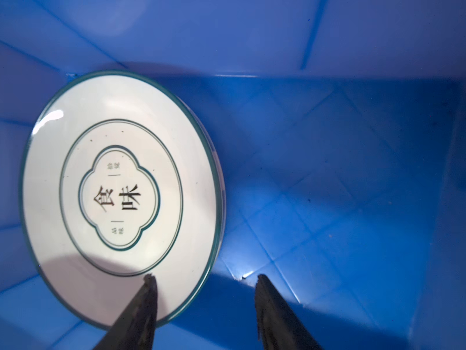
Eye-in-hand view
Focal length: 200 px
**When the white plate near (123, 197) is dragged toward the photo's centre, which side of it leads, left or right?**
Right

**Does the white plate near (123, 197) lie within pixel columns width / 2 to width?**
No

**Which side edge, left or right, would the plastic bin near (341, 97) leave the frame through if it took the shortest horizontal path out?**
Right

